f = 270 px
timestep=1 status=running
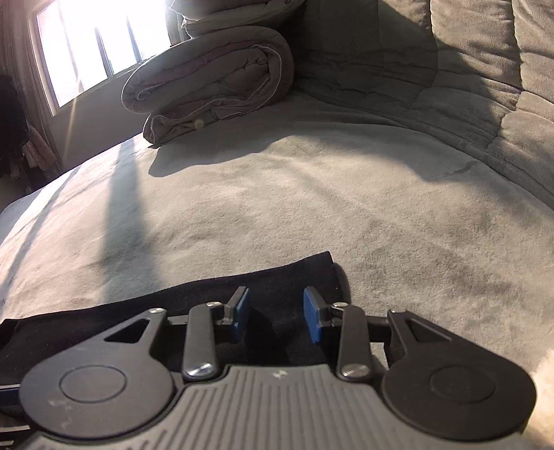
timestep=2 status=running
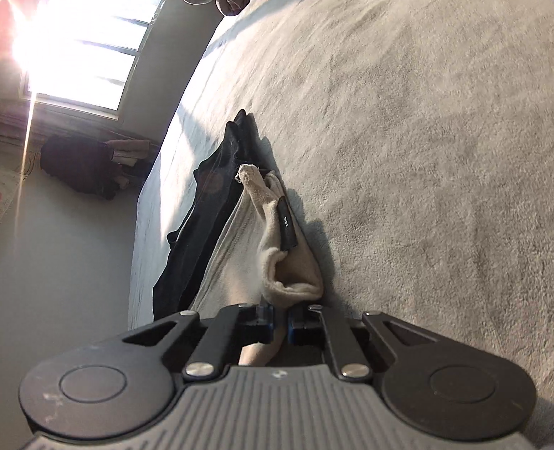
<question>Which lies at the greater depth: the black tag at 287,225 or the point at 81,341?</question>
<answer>the point at 81,341</answer>
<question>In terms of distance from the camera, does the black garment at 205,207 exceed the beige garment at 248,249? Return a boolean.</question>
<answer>true</answer>
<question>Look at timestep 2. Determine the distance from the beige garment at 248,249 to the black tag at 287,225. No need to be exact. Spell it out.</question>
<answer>seven centimetres</answer>
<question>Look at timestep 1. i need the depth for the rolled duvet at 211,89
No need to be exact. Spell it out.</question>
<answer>sixty-seven centimetres</answer>
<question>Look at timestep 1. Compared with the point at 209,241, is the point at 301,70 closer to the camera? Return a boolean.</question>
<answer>false</answer>
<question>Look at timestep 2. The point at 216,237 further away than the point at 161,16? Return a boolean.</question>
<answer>false</answer>
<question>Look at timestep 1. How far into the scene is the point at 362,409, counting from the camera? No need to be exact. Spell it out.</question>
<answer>four centimetres</answer>
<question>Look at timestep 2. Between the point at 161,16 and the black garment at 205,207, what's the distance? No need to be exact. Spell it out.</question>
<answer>two hundred thirty-seven centimetres</answer>
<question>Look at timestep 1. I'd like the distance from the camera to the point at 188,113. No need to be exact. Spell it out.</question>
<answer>sixty-eight centimetres</answer>
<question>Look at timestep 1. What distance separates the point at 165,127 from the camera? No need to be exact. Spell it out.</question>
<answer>sixty-nine centimetres</answer>
